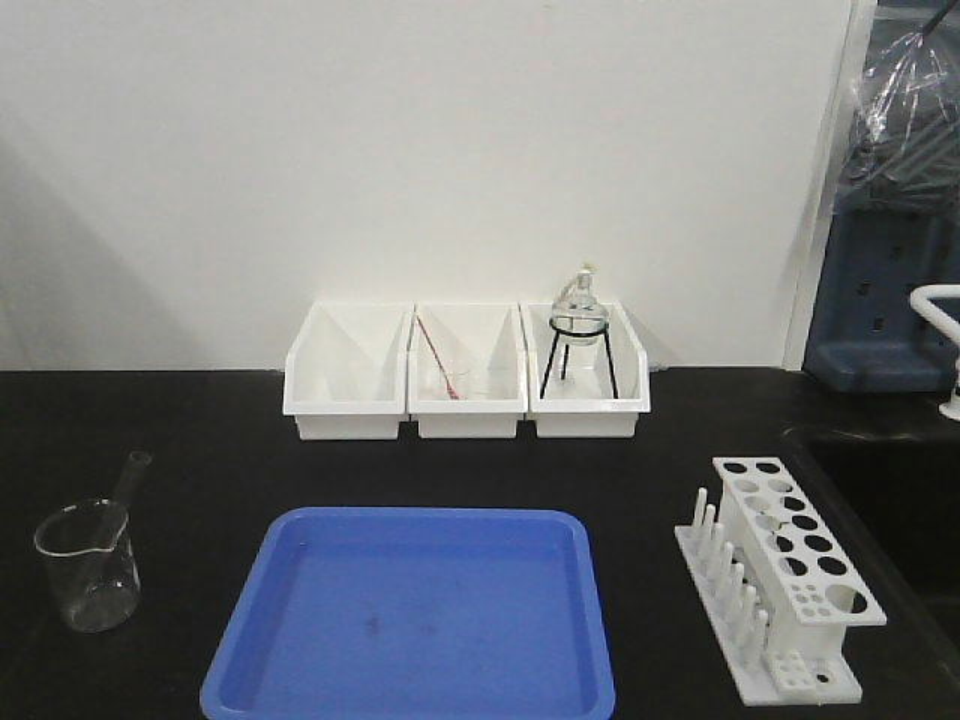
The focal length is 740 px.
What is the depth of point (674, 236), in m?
1.081
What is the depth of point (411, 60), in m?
0.987
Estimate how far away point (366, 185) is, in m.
1.052
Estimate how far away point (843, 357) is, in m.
1.106
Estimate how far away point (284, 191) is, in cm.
105.3
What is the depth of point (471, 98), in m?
1.006
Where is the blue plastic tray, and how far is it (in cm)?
(330, 597), 72.9 cm
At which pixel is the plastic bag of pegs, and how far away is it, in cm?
(905, 155), 95.6 cm
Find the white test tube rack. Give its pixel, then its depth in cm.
(783, 587), 61.5 cm
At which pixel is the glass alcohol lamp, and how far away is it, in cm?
(578, 317), 104.1 cm
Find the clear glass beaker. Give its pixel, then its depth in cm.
(102, 570), 70.9 cm
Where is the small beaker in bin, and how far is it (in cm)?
(450, 381), 106.1 cm
